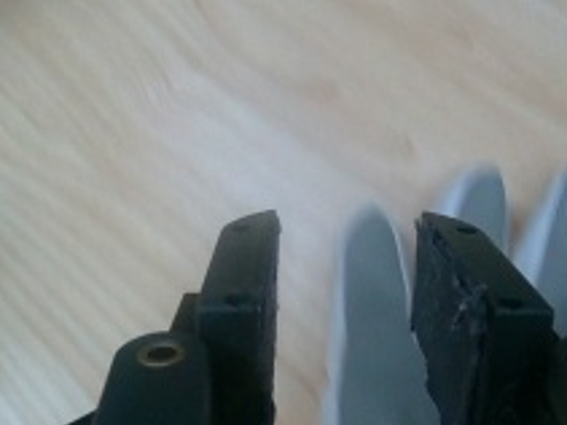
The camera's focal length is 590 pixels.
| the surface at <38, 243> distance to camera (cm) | 21.9 |
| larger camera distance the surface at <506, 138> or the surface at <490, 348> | surface at <506, 138> |
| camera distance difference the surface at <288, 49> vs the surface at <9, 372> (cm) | 6.5 |
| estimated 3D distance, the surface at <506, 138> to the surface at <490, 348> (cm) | 18.1 |
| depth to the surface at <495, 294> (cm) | 7.4 |
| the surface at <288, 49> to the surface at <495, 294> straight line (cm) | 20.6 |
